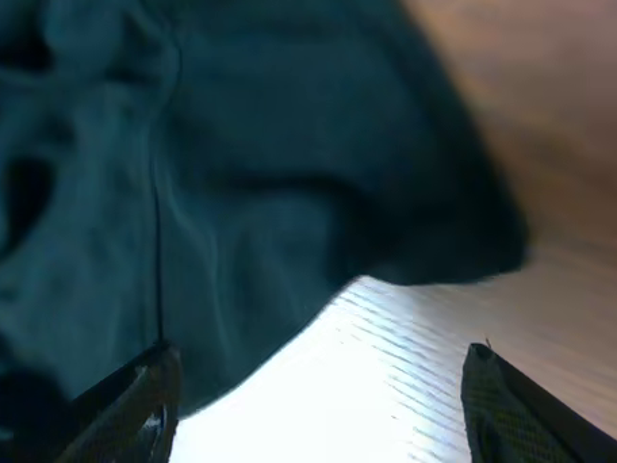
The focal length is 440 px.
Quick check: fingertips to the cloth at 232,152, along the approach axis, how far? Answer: 10.2 cm
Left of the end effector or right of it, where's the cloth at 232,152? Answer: left
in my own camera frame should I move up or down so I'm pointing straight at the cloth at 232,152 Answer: up
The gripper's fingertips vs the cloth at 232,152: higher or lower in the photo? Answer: lower
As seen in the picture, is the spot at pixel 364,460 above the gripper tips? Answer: no
